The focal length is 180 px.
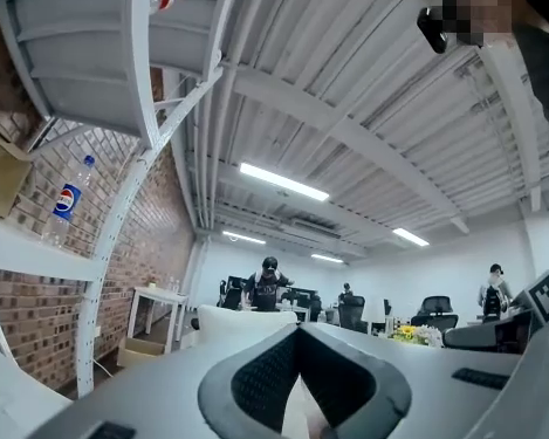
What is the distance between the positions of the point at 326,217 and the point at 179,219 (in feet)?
9.39

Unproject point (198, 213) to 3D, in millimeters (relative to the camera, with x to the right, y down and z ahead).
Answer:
(-1999, -162, 4568)

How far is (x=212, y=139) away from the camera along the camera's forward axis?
2381 mm

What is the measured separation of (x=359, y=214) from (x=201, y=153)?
3.23 meters

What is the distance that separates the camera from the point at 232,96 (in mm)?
1886

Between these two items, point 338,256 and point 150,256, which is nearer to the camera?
point 150,256

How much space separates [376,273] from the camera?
4.37 metres

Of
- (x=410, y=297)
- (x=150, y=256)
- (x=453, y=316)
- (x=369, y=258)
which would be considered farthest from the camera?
(x=369, y=258)

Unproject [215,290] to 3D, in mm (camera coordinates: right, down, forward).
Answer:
(-1635, 1928, 4599)

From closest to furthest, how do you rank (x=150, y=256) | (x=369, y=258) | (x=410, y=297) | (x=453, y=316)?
1. (x=453, y=316)
2. (x=150, y=256)
3. (x=410, y=297)
4. (x=369, y=258)

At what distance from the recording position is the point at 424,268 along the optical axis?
336.3 cm

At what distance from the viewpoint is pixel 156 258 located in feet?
8.12

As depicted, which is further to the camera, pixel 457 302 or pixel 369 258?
pixel 369 258

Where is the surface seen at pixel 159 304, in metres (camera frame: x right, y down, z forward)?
(-2.218, 1.573, 2.928)

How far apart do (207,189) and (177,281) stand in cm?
179.5

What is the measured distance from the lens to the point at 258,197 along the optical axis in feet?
12.72

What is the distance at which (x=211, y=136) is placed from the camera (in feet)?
7.63

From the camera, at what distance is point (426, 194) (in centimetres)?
213.9

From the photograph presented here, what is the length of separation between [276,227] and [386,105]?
11.861 ft

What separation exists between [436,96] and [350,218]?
2666mm

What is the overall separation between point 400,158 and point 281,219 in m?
3.01

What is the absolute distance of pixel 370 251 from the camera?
474.9 cm

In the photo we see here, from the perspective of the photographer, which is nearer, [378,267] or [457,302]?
[457,302]
